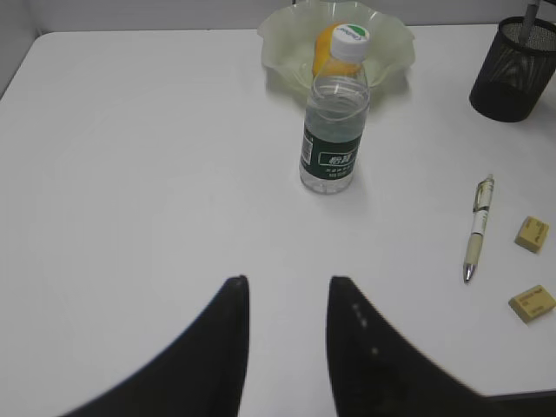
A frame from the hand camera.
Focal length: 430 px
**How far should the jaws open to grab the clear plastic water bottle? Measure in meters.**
0.054 m

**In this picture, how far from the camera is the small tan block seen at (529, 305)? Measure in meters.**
0.361 m

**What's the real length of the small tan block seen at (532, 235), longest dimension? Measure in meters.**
0.031 m

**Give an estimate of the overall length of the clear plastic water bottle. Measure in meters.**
0.170 m

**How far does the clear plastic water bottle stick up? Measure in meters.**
0.165 m

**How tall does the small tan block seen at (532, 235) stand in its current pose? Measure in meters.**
0.016 m

